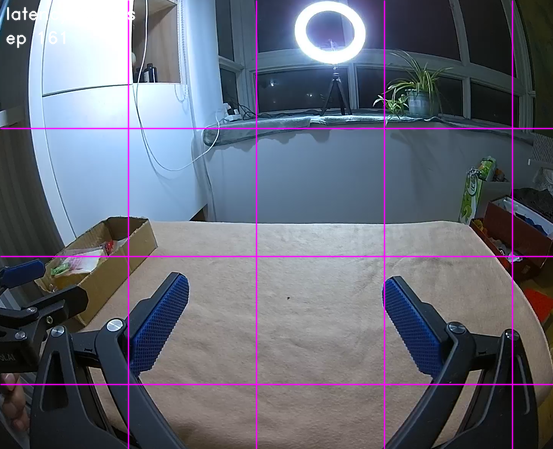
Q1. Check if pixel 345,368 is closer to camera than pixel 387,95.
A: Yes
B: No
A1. A

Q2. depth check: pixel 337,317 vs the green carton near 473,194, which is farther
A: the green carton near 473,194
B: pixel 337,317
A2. A

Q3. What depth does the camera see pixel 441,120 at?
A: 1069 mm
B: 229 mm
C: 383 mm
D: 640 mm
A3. D

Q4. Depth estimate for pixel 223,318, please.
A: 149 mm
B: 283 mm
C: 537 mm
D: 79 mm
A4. B

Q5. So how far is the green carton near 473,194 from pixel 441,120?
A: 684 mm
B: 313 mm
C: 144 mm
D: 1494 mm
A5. B

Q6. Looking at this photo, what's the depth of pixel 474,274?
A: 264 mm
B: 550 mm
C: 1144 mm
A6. A

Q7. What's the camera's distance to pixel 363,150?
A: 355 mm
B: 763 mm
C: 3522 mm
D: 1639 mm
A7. B

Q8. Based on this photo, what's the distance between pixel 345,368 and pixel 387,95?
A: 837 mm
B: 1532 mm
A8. A

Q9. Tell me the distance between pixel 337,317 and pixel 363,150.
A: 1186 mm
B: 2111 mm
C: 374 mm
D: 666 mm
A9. D

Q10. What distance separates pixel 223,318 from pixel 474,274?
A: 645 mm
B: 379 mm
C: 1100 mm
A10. B

